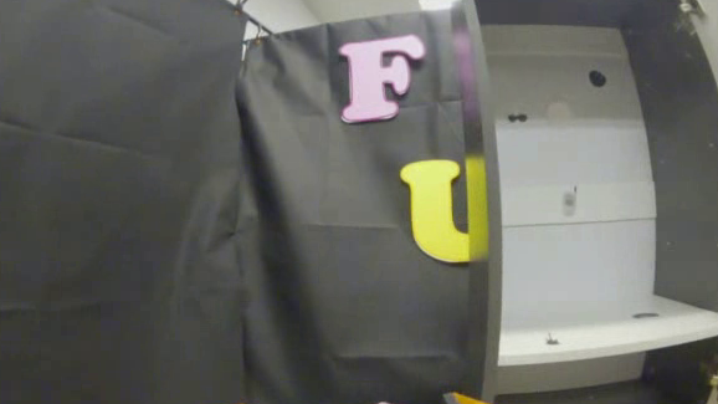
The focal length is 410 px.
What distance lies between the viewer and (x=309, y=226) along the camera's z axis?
115.6cm

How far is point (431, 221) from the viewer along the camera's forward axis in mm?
1096

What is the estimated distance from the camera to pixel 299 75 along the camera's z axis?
1354 millimetres

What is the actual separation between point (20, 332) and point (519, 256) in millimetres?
966

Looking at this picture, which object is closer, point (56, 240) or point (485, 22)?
point (56, 240)

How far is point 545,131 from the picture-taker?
0.706m

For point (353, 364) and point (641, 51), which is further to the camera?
point (353, 364)

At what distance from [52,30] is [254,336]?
42.67 inches

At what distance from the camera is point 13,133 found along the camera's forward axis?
0.543m

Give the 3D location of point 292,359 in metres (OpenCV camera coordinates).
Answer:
(-0.192, 0.533, 1.083)

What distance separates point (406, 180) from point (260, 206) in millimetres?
455

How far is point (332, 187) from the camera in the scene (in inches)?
46.94

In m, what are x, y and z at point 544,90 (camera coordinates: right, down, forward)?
(0.380, -0.255, 0.715)

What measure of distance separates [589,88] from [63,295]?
1.184 m

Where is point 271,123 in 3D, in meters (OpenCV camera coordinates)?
(-0.292, -0.298, 1.280)

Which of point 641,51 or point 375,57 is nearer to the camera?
point 641,51

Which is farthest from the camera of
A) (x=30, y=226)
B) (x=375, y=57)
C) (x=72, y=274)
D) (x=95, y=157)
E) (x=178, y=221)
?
(x=375, y=57)

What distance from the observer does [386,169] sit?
3.885 feet

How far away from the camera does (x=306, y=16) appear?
10.232 ft

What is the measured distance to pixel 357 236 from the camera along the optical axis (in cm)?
112.5

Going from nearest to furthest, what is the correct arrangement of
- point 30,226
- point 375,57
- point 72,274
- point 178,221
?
point 30,226 < point 72,274 < point 178,221 < point 375,57

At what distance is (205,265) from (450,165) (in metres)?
0.775

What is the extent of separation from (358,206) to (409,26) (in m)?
0.794
